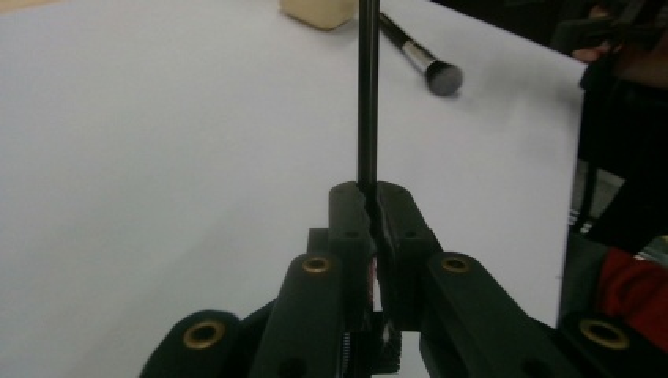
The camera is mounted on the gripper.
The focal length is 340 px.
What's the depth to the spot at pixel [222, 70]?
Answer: 30.8cm.
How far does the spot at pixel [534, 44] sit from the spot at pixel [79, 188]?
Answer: 58.8cm.
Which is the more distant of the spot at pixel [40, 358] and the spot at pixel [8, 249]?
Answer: The spot at pixel [8, 249].
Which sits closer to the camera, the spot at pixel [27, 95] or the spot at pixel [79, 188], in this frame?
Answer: The spot at pixel [79, 188].
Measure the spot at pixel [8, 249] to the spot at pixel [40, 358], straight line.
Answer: 6.3cm.
